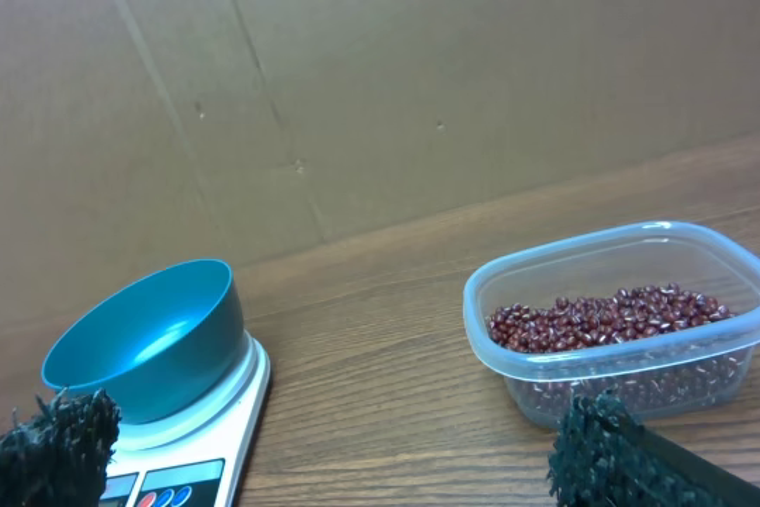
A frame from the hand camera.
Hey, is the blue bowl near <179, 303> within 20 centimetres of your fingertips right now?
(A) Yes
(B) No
(B) No

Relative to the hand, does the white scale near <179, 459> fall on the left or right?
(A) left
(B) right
(A) left

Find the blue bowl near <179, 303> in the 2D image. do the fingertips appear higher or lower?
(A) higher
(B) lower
(B) lower

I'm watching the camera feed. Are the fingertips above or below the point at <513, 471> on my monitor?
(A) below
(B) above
(B) above

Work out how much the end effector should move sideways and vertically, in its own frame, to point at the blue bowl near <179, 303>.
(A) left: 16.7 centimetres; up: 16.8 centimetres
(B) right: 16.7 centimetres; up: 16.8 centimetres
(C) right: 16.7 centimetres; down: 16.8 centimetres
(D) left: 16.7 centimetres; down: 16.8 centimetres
(D) left: 16.7 centimetres; down: 16.8 centimetres

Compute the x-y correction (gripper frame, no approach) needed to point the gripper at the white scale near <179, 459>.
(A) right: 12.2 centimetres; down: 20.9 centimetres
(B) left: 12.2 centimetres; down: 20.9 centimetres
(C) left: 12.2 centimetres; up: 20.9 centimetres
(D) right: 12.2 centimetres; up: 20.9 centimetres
(B) left: 12.2 centimetres; down: 20.9 centimetres

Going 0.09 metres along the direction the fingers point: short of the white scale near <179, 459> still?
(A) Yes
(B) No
(A) Yes

